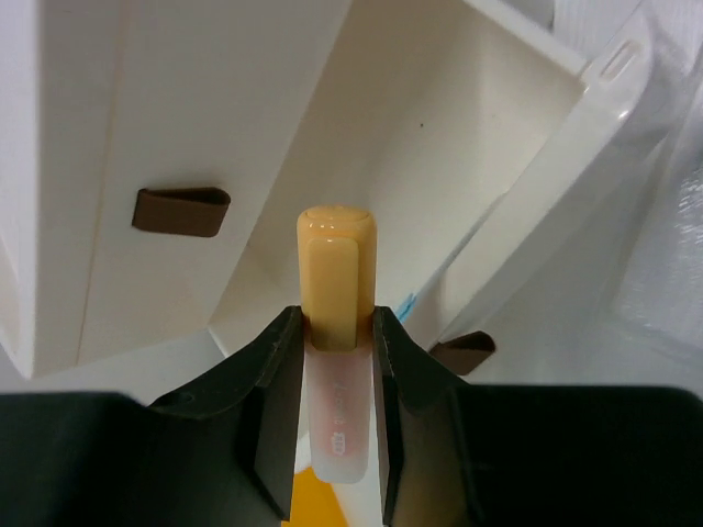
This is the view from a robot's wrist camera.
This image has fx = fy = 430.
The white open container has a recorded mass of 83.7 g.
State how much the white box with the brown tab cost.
The photo can't show what the box cost, so I can't tell.
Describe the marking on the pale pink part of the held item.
It has small, light-coloured printed markings.
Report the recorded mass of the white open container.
83.7 g
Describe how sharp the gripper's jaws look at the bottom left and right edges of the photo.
Dark and somewhat blurry
distance camera the highlighter at (335, 289)
Reply in plain English.
The camera is 5.0 in from the highlighter at (335, 289).
